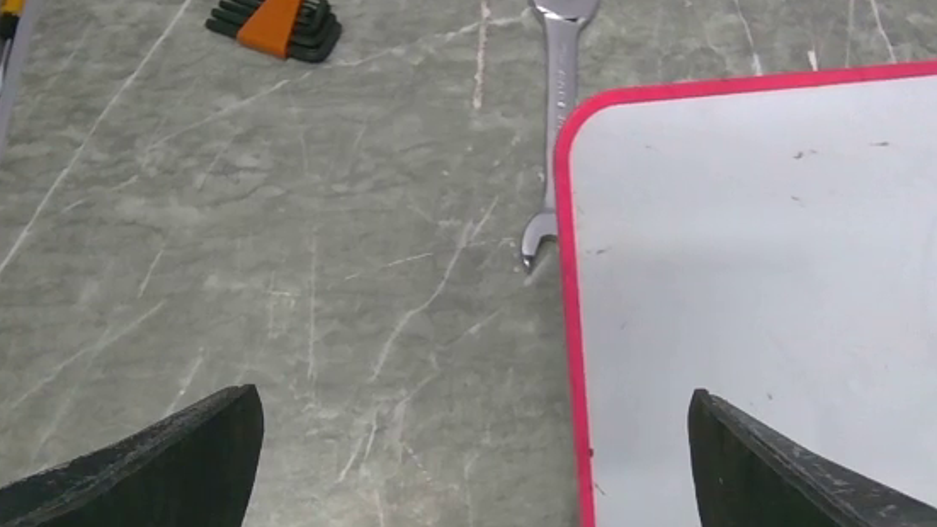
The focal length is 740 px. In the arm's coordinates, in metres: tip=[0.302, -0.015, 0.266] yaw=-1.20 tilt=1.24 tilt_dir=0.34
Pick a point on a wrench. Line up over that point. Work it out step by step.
Wrench: at (562, 9)
Where the gripper would land: (449, 517)
Offset right in the image ≈ 0.062 m
Offset up in the image ≈ 0.323 m
Image right, in the arm's axes = (cos(yaw), sin(yaw)) = (cos(-1.20), sin(-1.20)) = (0.362, -0.932)
Image up, in the arm's axes = (-sin(yaw), cos(yaw)) = (0.932, 0.362)
Move = offset right × image right + offset up × image up = 0.062 × (0.362, -0.932) + 0.323 × (0.932, 0.362) = (0.323, 0.059) m
Target = tip + move = (0.302, -0.015) + (0.323, 0.059) = (0.625, 0.044) m
Length of the move = √(0.323² + 0.059²) = 0.328 m
Lined up before moving (within 0.02 m)? 0.328 ≥ 0.02, so no
